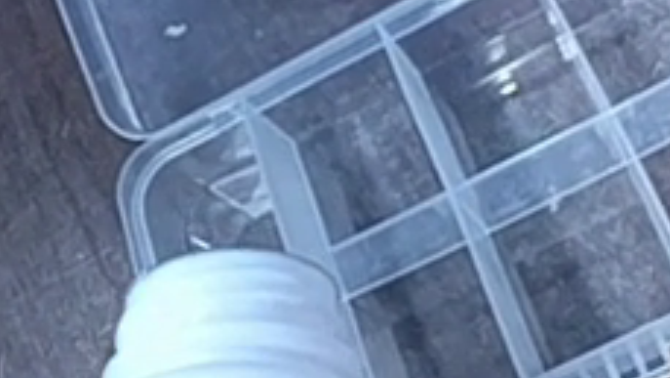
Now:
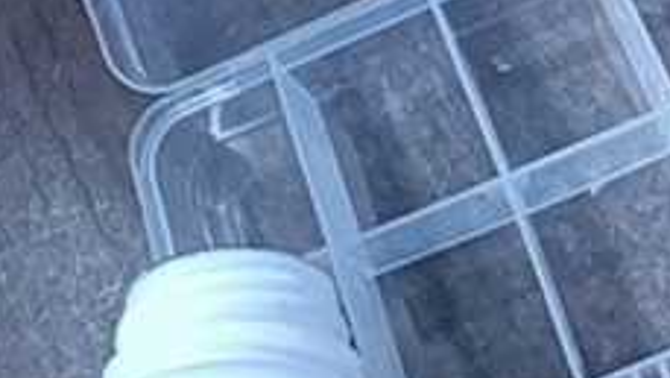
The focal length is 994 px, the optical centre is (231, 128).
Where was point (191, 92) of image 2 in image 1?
[175, 136]
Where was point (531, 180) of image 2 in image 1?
[481, 193]
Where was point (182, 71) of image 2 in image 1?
[170, 119]
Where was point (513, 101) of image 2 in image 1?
[474, 127]
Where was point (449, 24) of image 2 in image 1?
[406, 58]
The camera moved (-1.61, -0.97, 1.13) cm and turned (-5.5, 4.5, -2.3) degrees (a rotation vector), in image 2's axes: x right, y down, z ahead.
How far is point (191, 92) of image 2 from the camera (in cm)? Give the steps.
Match in image 1: (175, 136)
Lens distortion: small
Without the rotation = (175, 136) rotated by (5.5, -4.5, 2.3) degrees = (97, 36)
Disparity in x = 97 − 191 = -94 px
Pixels from centre = 97 − 231 = -134 px
Depth = (focal length × move right − pixels from centre × move ahead) ÷ disparity = (994 × (-1.61) − (-134) × 1.13) ÷ (-94) = (-1600.34 − (-151.42)) ÷ (-94) = -1448.92 ÷ (-94) = 15.4 cm
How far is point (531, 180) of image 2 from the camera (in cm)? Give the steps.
Match in image 1: (481, 193)
Lens distortion: too large to triangulate
Estimated depth ≈ 13.2 cm
